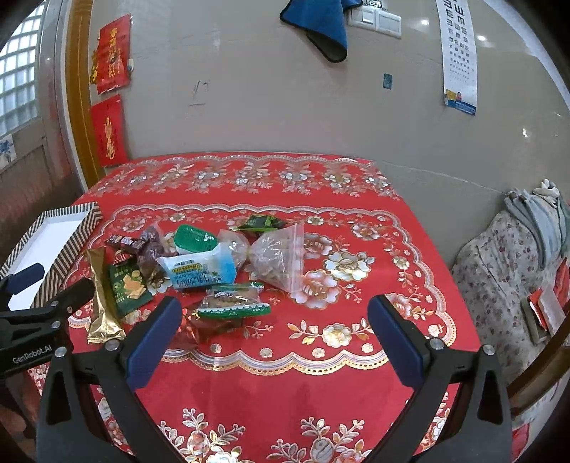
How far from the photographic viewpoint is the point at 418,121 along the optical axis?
516 millimetres

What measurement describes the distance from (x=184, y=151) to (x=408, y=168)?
74.3 centimetres

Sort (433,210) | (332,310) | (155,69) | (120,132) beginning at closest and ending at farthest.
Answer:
(332,310) → (155,69) → (120,132) → (433,210)

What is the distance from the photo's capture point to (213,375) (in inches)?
6.62

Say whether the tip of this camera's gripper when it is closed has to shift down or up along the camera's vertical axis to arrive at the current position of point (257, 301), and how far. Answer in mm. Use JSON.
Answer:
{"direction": "down", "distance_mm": 24}

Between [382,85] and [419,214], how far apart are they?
50.3 centimetres

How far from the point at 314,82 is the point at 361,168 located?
0.906 ft

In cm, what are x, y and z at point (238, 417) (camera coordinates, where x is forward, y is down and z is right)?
(13.7, 15.8, -3.0)

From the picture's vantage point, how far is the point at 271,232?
26.9 cm

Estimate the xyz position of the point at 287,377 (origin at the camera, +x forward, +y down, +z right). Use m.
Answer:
(0.170, 0.132, 0.013)

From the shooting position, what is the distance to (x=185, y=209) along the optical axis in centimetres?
37.8

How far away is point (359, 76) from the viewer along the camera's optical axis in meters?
0.466

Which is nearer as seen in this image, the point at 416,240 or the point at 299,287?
the point at 299,287

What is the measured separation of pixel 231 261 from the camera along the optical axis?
9.24 inches

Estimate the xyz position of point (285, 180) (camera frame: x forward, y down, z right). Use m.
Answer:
(0.471, -0.115, 0.026)

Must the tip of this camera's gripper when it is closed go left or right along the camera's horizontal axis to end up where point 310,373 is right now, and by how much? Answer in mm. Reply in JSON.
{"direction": "right", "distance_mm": 33}

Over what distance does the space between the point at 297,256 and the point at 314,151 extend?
46.7 centimetres

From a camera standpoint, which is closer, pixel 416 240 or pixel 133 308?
pixel 133 308

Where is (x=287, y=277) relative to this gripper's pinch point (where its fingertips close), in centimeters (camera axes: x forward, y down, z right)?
(10.9, 1.2, 1.4)

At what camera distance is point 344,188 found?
451mm

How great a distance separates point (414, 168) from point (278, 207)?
1.818 feet

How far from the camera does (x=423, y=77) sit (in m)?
0.421

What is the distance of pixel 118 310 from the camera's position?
202 millimetres

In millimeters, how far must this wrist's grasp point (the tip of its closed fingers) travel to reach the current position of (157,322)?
71

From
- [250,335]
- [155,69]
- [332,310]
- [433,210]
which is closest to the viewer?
[250,335]

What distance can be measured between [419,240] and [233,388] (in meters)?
0.354
